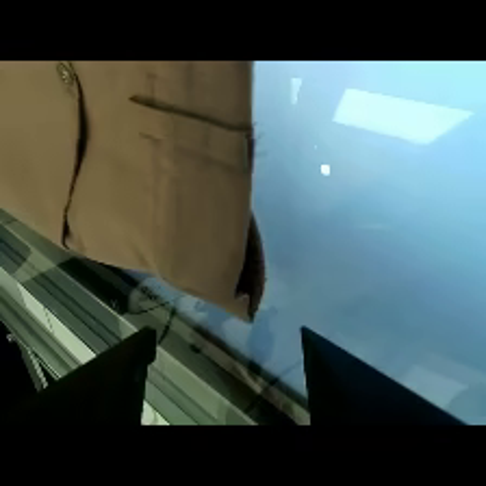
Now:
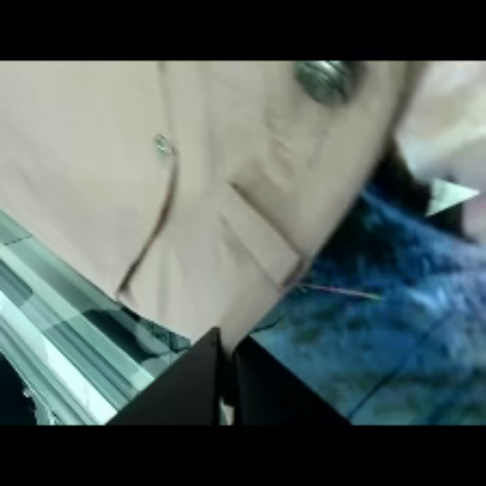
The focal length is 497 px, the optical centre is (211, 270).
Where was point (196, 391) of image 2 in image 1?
on the gripper
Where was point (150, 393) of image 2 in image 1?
on the gripper
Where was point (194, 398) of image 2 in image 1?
on the gripper
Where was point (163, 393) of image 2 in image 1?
on the gripper
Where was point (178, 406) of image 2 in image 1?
on the gripper
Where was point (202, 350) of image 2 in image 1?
on the gripper
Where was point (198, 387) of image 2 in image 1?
on the gripper
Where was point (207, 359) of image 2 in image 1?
on the gripper
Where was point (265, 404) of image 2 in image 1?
on the gripper
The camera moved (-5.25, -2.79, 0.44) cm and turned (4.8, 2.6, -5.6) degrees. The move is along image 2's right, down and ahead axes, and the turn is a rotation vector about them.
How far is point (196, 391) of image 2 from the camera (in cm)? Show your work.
Same point in image 1: it moves with the camera, so can't triangulate
Depth ≈ 11.7 cm
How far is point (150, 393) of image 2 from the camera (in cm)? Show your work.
Same point in image 1: it moves with the camera, so can't triangulate
Depth ≈ 11.6 cm
